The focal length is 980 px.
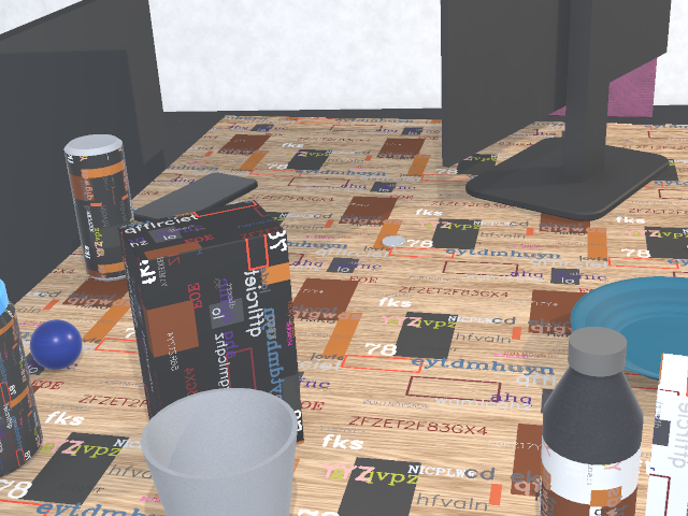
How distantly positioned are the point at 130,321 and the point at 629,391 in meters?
0.497

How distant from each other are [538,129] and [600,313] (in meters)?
0.550

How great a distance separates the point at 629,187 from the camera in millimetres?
1081

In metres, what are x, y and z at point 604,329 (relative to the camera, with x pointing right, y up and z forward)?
(0.140, -0.038, 0.522)

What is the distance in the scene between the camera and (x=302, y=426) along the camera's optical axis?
69.0 centimetres

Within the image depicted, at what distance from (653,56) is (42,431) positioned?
2.934 feet

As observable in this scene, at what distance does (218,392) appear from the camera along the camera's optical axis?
60.4 cm

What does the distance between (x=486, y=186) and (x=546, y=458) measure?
604 mm

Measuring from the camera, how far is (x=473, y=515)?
0.616m

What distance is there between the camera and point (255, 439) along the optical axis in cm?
60.9

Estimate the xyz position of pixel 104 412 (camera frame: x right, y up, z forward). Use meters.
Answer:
(-0.181, -0.117, 0.747)

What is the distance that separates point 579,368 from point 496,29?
1.655ft

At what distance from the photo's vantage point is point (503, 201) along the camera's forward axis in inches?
42.47

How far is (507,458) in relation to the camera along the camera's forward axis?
66.7cm

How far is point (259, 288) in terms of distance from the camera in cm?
63.5

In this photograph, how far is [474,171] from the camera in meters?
1.182

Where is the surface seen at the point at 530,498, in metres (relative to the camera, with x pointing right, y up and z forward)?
(0.120, -0.155, 0.628)
